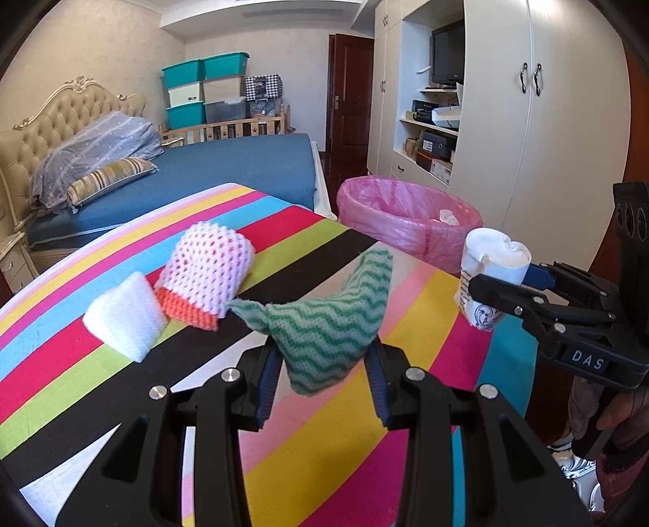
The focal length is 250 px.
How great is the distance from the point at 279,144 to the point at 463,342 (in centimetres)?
174.1

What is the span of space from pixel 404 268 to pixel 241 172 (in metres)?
0.939

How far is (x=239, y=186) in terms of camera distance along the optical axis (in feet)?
1.561

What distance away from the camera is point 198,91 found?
94.78 inches

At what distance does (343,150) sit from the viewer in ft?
12.059

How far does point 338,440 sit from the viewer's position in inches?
5.04

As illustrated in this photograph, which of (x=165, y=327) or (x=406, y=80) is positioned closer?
(x=165, y=327)

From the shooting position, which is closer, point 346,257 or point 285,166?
point 346,257

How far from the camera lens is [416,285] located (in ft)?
0.826

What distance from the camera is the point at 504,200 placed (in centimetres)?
75.2

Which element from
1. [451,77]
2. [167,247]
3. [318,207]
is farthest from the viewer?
[451,77]

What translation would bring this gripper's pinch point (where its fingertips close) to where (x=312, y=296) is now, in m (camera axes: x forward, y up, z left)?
(0.102, 0.006, 0.010)

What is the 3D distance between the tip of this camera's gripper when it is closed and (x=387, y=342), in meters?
0.085

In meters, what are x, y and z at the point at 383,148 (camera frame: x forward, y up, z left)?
(2.258, 1.181, -0.596)

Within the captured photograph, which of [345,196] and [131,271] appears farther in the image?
[345,196]

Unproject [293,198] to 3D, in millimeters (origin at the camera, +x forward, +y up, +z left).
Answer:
(875, 244, 108)

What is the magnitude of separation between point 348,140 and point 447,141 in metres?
2.722

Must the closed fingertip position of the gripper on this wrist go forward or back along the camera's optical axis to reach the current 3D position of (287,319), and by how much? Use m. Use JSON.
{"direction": "back", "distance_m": 0.036}

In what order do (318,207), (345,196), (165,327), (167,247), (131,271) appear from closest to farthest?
(165,327)
(131,271)
(167,247)
(345,196)
(318,207)

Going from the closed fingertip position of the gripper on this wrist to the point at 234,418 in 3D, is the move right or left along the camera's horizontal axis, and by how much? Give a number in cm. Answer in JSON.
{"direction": "left", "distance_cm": 2.6}

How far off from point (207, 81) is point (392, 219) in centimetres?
352.4

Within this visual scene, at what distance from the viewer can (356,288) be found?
0.327 feet

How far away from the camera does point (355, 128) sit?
11.429ft

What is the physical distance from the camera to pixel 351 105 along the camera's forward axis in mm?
3253

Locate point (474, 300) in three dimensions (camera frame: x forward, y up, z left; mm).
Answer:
(140, -22, -98)

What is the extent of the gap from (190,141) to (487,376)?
3.784 meters

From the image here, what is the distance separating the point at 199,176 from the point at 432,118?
1.529 metres
